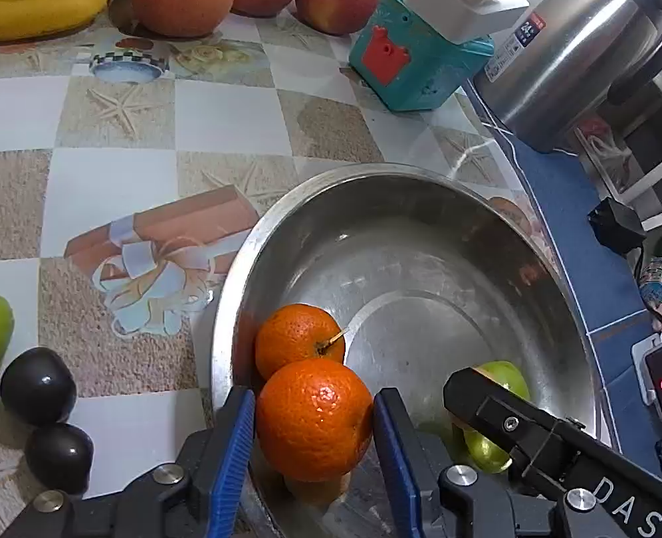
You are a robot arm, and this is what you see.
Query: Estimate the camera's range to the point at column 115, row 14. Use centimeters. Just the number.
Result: 23.5
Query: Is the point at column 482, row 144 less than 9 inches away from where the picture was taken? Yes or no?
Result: no
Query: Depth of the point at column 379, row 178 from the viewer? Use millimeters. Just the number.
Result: 208
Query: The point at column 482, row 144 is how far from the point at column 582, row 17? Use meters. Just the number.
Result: 0.192
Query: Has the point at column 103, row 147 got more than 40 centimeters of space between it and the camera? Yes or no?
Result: no
